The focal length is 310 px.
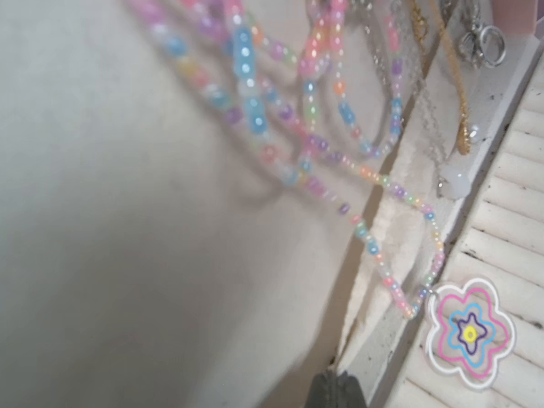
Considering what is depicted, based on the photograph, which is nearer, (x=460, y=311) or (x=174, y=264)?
(x=174, y=264)

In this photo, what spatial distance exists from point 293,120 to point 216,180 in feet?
0.072

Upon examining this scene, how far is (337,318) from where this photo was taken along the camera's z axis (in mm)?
110

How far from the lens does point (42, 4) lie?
4.2 centimetres

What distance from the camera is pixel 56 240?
5.0cm

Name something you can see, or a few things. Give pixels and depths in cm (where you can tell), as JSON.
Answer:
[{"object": "gold chain", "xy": [456, 75]}, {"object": "flower pendant", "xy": [469, 334], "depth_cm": 12.6}]

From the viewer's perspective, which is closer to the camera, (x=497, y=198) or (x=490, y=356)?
(x=490, y=356)

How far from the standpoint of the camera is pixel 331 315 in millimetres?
108

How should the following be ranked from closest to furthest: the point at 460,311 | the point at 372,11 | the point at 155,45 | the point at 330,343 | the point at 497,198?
the point at 155,45 → the point at 372,11 → the point at 330,343 → the point at 460,311 → the point at 497,198

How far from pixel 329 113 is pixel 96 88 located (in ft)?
0.173

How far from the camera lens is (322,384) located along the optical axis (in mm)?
84

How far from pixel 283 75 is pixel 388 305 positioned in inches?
3.54

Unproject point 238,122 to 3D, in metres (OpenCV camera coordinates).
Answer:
(-0.006, -0.015, 0.063)

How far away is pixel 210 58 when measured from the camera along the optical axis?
5.6 centimetres

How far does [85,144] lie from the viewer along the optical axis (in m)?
0.048

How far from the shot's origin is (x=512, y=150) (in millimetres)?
160

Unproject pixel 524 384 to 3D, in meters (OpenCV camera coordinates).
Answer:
(0.103, 0.070, 0.110)
